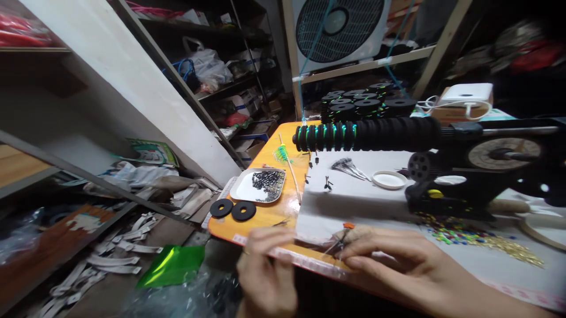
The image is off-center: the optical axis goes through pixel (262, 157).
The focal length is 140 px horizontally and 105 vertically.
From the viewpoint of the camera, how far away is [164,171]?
821 millimetres

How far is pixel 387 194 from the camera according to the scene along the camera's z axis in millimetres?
269

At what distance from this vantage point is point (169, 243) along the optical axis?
72.7cm

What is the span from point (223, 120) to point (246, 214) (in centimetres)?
112.8

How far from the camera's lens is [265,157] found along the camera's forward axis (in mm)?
499

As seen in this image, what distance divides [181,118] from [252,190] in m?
0.661

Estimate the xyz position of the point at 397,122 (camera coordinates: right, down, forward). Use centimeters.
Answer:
(29.6, -10.3, 30.8)

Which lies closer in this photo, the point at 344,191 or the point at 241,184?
the point at 344,191

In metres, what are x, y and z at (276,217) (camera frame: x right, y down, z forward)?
(0.031, 0.168, 0.300)

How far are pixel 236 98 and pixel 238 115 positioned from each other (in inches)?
8.61

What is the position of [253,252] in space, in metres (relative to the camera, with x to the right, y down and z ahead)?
(-0.009, 0.132, 0.147)

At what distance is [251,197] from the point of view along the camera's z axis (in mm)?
355

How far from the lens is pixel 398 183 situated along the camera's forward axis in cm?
28.0

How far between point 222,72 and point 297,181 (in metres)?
1.105

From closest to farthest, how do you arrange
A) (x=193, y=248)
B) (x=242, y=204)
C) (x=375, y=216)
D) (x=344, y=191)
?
(x=375, y=216)
(x=344, y=191)
(x=242, y=204)
(x=193, y=248)

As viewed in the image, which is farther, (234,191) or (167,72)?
(167,72)

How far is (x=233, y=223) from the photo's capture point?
1.010ft

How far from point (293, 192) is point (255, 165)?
7.01 inches

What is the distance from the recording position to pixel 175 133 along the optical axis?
2.326 ft

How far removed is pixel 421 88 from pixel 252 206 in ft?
2.590

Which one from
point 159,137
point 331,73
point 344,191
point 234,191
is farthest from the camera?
point 159,137

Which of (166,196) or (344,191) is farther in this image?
(166,196)

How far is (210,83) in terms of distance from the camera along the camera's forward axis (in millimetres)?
862
